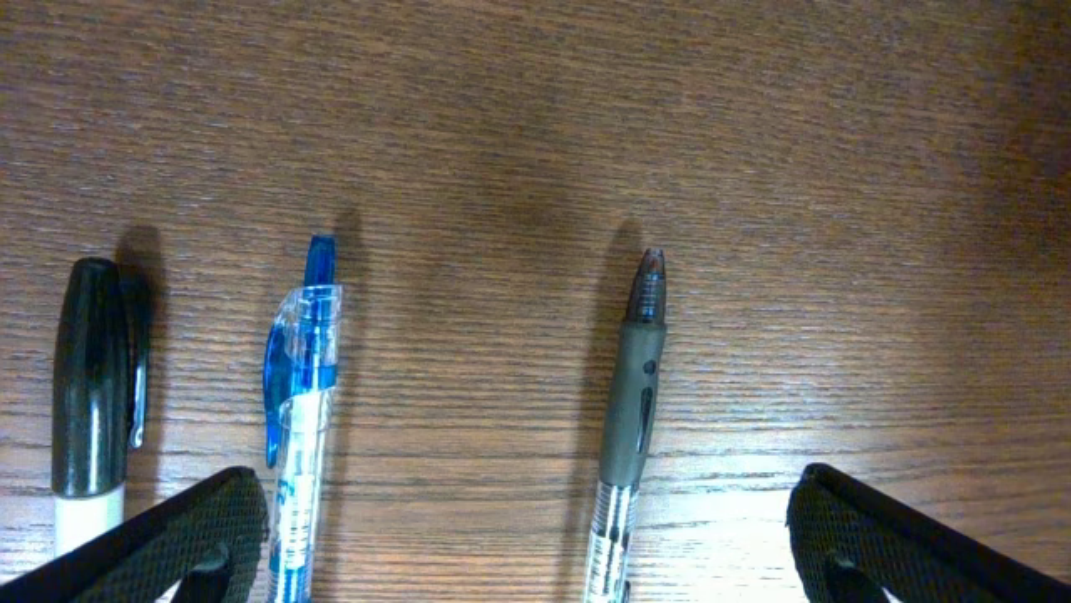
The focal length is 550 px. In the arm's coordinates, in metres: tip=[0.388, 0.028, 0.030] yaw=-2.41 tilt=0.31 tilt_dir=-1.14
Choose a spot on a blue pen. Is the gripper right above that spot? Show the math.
Blue pen: pixel (303, 340)
Spot straight below the gripper: (517, 413)
Error right in the image: about -0.046 m
Error up in the image: about 0.022 m
Image right, in the arm's axes = (cos(yaw), sin(yaw)) = (cos(-2.41), sin(-2.41)) = (-0.744, -0.668)
Image up, in the arm's axes = (-sin(yaw), cos(yaw)) = (0.668, -0.744)
Move = error right * image right + error up * image up = -0.046 * (-0.744, -0.668) + 0.022 * (0.668, -0.744) = (0.049, 0.014) m
Goal = tip + move = (0.388, 0.028) + (0.049, 0.014) = (0.437, 0.042) m
Length of the move = sqrt(0.049^2 + 0.014^2) = 0.051 m
Lined up (within 0.02 m)? 0.051 >= 0.02, so no
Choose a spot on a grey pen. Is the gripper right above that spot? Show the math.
Grey pen: pixel (633, 387)
Spot straight below the gripper: (517, 413)
Error right in the image: about 0.026 m
Error up in the image: about 0.009 m
Image right, in the arm's axes = (cos(yaw), sin(yaw)) = (cos(-2.41), sin(-2.41)) = (-0.744, -0.668)
Image up, in the arm's axes = (-sin(yaw), cos(yaw)) = (0.668, -0.744)
Move = error right * image right + error up * image up = 0.026 * (-0.744, -0.668) + 0.009 * (0.668, -0.744) = (-0.013, -0.024) m
Goal = tip + move = (0.388, 0.028) + (-0.013, -0.024) = (0.375, 0.004) m
Length of the move = sqrt((-0.013)^2 + (-0.024)^2) = 0.027 m
Lined up (within 0.02 m)? 0.027 >= 0.02, so no
